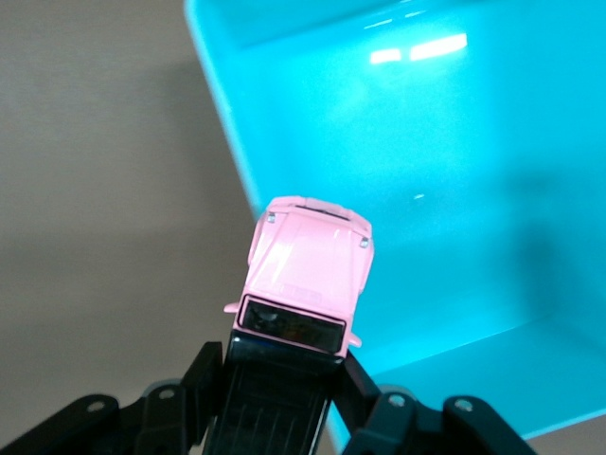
* **the pink jeep toy grip opening:** 47 mm
* **nearer of the turquoise bin and the pink jeep toy:** the pink jeep toy
